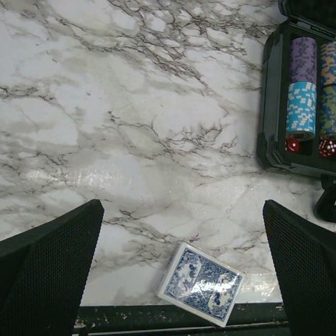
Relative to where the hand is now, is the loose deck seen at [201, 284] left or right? Should be right.
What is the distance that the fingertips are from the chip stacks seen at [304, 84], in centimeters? Close to 27.9 centimeters.
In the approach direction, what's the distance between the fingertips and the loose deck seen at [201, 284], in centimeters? Estimated 2.0 centimeters.
